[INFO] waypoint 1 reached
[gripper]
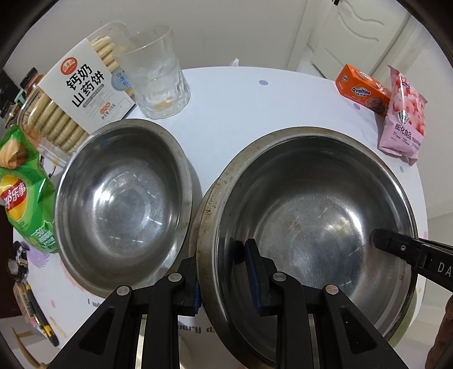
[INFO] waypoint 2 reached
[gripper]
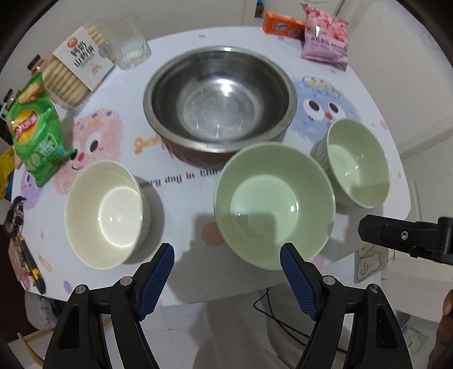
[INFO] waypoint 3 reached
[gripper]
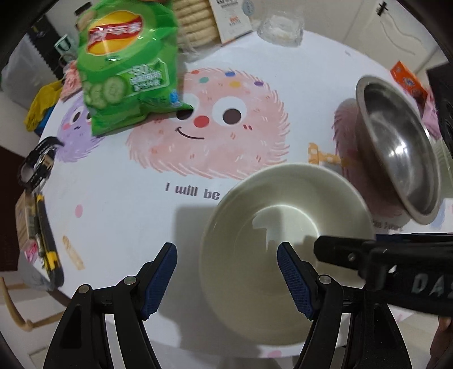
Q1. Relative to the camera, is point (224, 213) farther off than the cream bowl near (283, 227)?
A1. no

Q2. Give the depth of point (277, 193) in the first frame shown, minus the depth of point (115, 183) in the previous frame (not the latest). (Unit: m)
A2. -0.050 m

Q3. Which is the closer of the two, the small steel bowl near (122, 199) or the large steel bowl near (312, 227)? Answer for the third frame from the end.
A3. the large steel bowl

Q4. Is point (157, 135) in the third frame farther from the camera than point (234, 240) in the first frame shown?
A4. yes

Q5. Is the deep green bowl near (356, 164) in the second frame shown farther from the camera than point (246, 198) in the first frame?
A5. yes

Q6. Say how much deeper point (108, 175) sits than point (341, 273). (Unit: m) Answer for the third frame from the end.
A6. 0.056 m

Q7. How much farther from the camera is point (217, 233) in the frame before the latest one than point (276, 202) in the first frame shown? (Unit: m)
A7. 0.056 m

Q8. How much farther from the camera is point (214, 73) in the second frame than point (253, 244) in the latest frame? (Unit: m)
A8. 0.073 m

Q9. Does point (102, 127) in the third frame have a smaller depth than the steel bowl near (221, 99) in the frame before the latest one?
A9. yes

